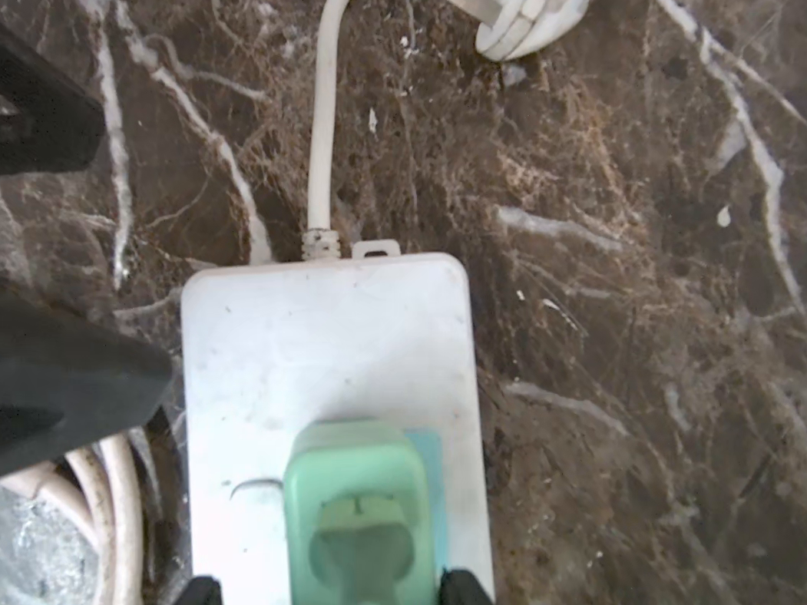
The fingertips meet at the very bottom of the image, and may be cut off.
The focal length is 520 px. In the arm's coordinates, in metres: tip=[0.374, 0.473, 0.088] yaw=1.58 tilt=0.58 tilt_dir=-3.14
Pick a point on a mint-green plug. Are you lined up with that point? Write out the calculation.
Mint-green plug: pixel (360, 551)
Where the gripper would land: (324, 601)
Gap right in the image ~ 0.005 m
Gap up in the image ~ 0.013 m
Image right, in the arm's axes = (cos(yaw), sin(yaw)) = (cos(1.58), sin(1.58)) = (-0.009, 1.000)
Image up, in the arm's axes = (-sin(yaw), cos(yaw)) = (-1.000, -0.009)
Move = gap right * image right + gap up * image up = 0.005 * (-0.009, 1.000) + 0.013 * (-1.000, -0.009) = (-0.013, 0.005) m
New position = tip + move = (0.374, 0.473) + (-0.013, 0.005) = (0.361, 0.478) m
Distance to move = sqrt((-0.013)**2 + 0.005**2) = 0.014 m
Lined up (within 0.02 m)? 0.014 < 0.02, so yes
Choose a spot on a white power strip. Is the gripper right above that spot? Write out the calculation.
White power strip: pixel (312, 344)
Where the gripper would land: (324, 601)
Gap right in the image ~ -0.003 m
Gap up in the image ~ 0.046 m
Image right, in the arm's axes = (cos(yaw), sin(yaw)) = (cos(1.58), sin(1.58)) = (-0.009, 1.000)
Image up, in the arm's axes = (-sin(yaw), cos(yaw)) = (-1.000, -0.009)
Move = gap right * image right + gap up * image up = -0.003 * (-0.009, 1.000) + 0.046 * (-1.000, -0.009) = (-0.046, -0.003) m
New position = tip + move = (0.374, 0.473) + (-0.046, -0.003) = (0.328, 0.470) m
Distance to move = sqrt((-0.046)**2 + (-0.003)**2) = 0.046 m
Lined up (within 0.02 m)? 0.046 >= 0.02, so no
